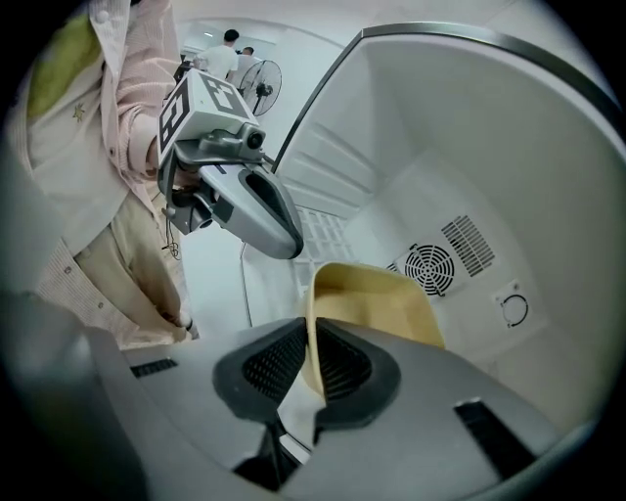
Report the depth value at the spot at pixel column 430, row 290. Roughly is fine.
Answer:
0.20 m
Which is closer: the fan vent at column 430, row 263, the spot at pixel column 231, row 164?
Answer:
The spot at pixel column 231, row 164
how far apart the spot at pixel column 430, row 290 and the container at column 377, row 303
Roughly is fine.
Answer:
0.12 m
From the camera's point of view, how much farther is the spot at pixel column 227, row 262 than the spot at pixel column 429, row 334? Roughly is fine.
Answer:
0.21 m
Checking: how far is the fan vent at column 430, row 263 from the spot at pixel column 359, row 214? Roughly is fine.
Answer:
0.18 m
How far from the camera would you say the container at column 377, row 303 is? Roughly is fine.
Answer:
0.16 m
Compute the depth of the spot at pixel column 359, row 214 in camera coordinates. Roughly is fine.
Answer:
0.32 m
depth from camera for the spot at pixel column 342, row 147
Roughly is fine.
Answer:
0.18 m
